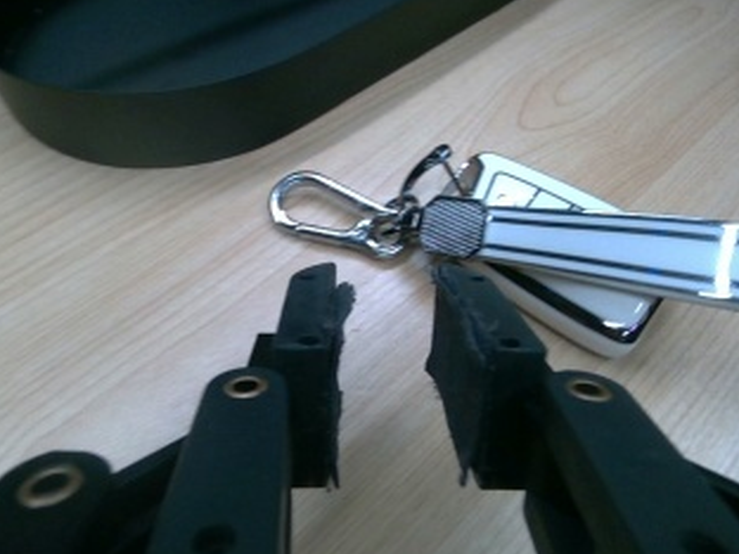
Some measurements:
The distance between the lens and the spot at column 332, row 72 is 180 millimeters.
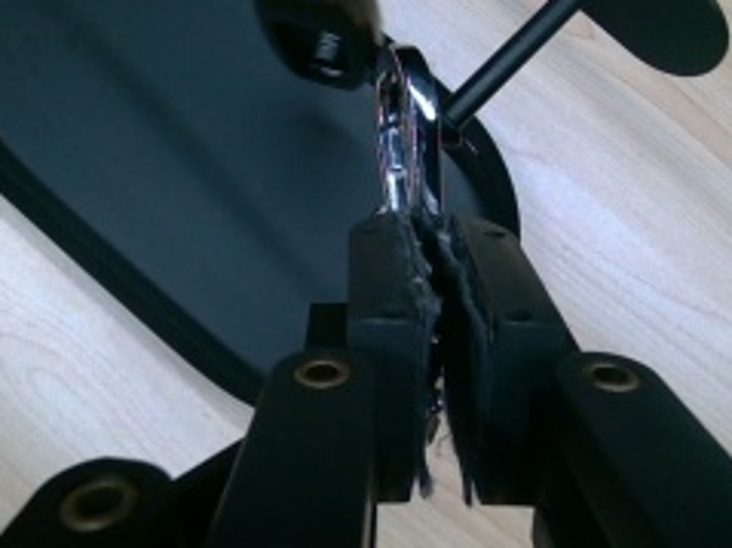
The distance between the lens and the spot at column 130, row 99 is 302 millimeters.
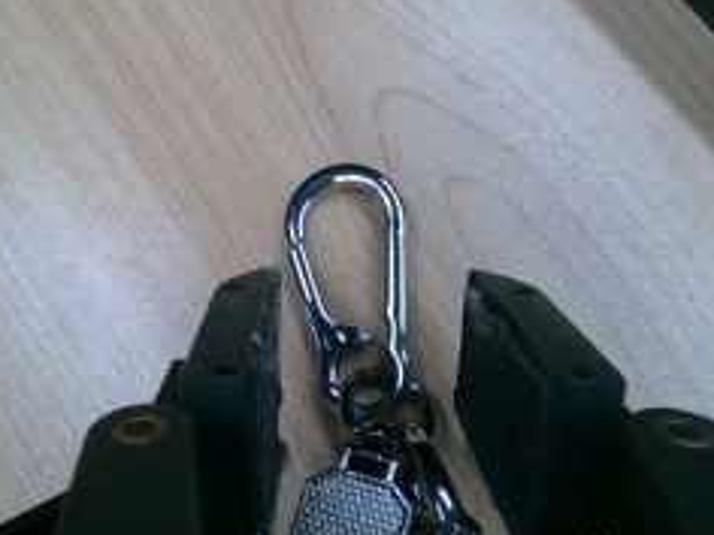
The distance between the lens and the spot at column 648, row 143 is 125 millimeters.
